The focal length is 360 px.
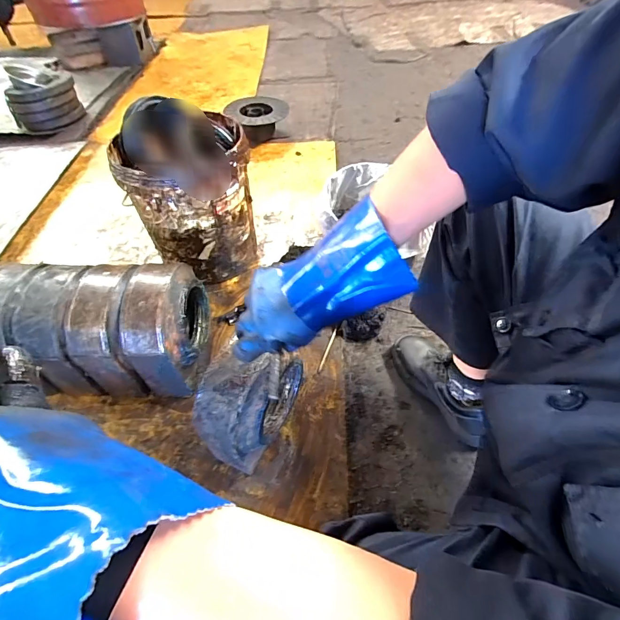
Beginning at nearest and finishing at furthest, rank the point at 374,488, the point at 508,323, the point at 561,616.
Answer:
1. the point at 561,616
2. the point at 508,323
3. the point at 374,488

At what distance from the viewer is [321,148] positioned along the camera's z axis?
1534mm

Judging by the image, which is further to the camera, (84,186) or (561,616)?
(84,186)

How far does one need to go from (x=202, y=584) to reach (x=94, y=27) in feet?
8.659

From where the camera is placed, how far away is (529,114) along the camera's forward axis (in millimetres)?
263

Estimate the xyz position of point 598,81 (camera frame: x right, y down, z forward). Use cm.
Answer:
(18.6, -14.7, 23.5)

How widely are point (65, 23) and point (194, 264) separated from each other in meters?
1.830

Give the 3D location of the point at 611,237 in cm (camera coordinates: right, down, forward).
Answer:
(24.7, -5.9, 30.0)

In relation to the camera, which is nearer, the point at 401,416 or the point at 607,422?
the point at 607,422

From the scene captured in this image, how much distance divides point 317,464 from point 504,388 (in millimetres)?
488

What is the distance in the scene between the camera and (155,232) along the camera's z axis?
2.917 ft

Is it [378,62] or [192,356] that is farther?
[378,62]

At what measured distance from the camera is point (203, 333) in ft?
2.716

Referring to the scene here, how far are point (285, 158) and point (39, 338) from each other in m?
1.097

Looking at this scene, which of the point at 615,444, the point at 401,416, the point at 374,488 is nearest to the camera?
the point at 615,444

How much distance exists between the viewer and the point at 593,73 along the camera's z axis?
236 millimetres

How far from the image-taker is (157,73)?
2027 millimetres

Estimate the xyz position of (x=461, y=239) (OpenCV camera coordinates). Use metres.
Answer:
(0.210, -0.097, 0.506)

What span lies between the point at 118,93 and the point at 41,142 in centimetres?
55.9

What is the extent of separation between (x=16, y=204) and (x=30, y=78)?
0.634 meters

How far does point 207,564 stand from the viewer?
6.47 inches

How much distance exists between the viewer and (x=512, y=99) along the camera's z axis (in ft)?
0.888

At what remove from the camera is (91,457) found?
0.575 feet
